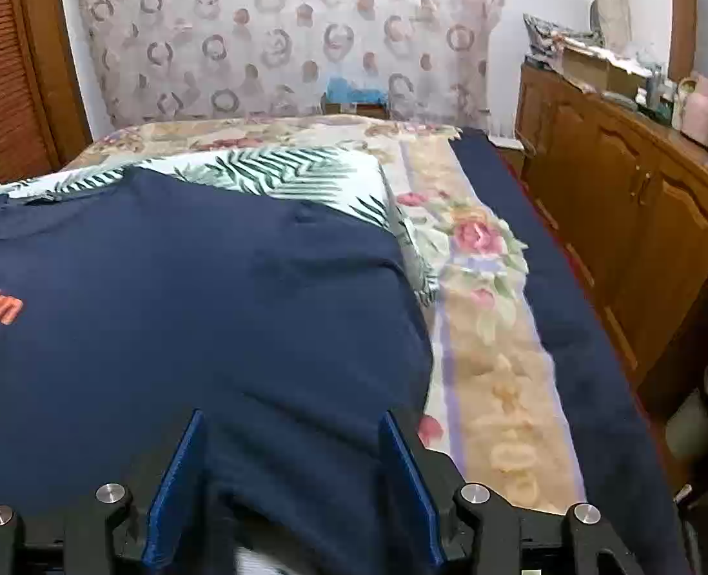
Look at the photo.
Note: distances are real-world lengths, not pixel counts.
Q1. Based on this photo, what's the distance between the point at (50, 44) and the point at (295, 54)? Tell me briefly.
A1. It's about 1.354 m.

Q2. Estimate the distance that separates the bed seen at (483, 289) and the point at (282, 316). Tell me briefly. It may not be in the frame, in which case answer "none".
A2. 0.512 m or so.

